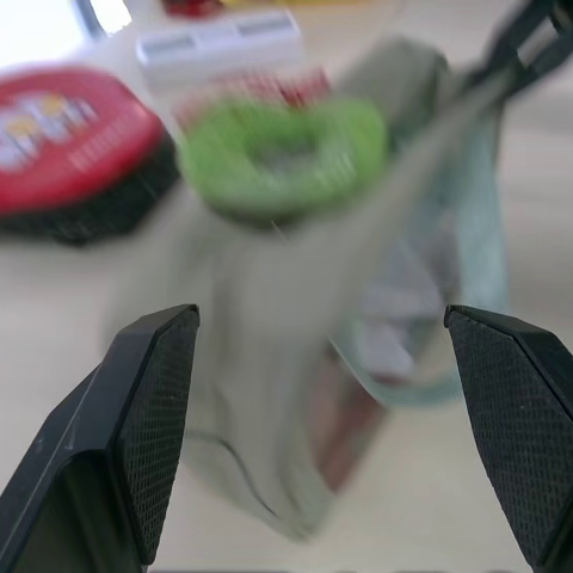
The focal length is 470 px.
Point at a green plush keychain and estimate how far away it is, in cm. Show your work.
Position in the image: (265, 164)
Edge pixels: (180, 164), (385, 159)
Span in the image = √((385 − 180)² + (164 − 159)²) = 205 px
Physical span ≈ 7.1 cm
Depth = focal length × physical span ÷ span in the image = 470 × 7.1 ÷ 205 = 16.3 cm
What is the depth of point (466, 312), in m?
0.099
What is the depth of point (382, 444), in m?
0.254
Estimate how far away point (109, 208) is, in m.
0.352
